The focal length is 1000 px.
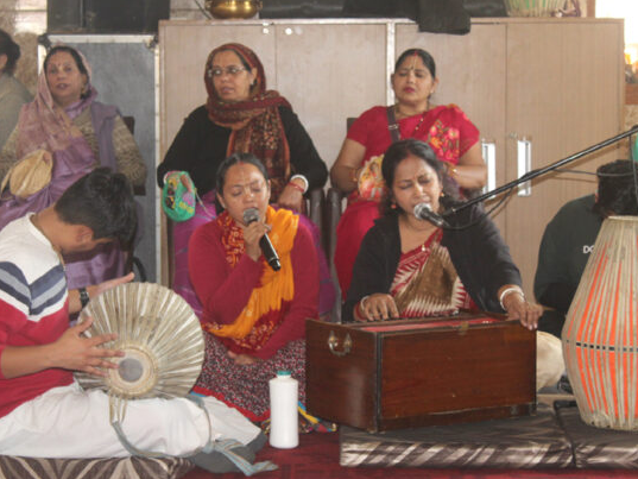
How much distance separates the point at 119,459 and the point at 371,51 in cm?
320

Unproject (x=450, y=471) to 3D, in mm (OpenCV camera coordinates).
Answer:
(370, 650, 2801)

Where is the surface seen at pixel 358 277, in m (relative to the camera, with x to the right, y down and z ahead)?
(0.14, 0.13, 3.45)

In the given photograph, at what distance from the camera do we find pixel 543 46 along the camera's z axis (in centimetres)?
530

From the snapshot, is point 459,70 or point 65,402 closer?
point 65,402

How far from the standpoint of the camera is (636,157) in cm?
521

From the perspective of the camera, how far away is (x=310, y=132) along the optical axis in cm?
540

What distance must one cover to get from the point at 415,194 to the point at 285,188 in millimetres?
1106

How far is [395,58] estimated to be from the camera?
5315 millimetres

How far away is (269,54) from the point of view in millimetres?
5329

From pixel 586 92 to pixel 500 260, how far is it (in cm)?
231

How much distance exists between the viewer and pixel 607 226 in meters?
2.99

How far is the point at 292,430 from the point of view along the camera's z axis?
309 centimetres

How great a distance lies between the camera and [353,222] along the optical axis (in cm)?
434

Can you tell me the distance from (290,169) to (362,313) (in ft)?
4.66

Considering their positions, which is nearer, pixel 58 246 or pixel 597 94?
pixel 58 246

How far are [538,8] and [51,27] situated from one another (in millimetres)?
2642

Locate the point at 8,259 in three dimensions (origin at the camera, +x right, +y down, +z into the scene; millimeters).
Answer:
(-795, 52, 2544)

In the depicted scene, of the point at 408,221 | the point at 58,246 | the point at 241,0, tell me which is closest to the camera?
the point at 58,246

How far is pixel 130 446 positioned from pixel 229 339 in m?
0.94

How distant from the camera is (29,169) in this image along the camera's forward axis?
474 centimetres

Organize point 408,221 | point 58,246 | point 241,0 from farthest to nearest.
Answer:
point 241,0 → point 408,221 → point 58,246

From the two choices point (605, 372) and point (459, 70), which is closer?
point (605, 372)
